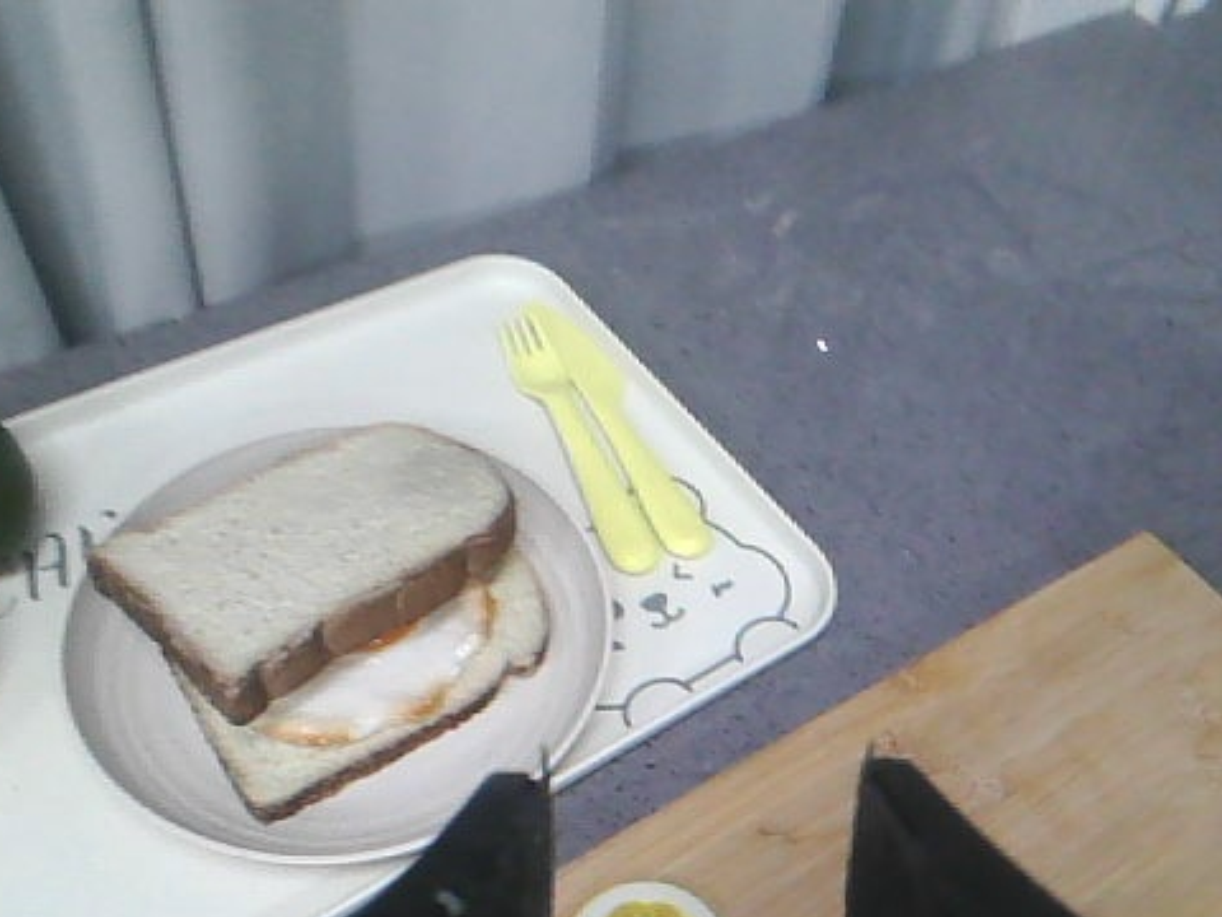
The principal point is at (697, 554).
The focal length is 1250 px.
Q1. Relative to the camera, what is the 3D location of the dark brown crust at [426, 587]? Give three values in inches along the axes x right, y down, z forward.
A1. [-3.8, 0.5, 17.6]

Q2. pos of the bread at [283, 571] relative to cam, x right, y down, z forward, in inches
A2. [-5.8, 0.2, 17.5]

